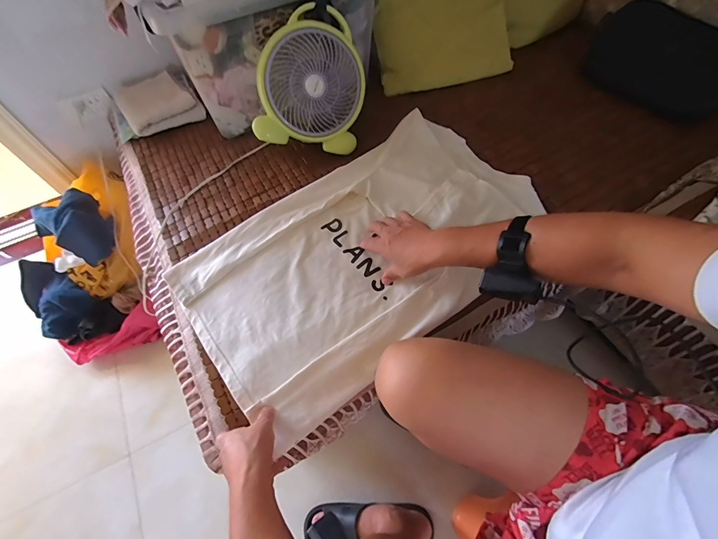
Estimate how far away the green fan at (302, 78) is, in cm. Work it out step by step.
Edge pixels: (326, 4), (326, 152)
Real span ≈ 29.7 cm
Apparent span = 152 − 4 = 148 px
Focal length ≈ 340 px
Depth = focal length × real span ÷ apparent span = 340 × 29.7 ÷ 148 = 68.2 cm
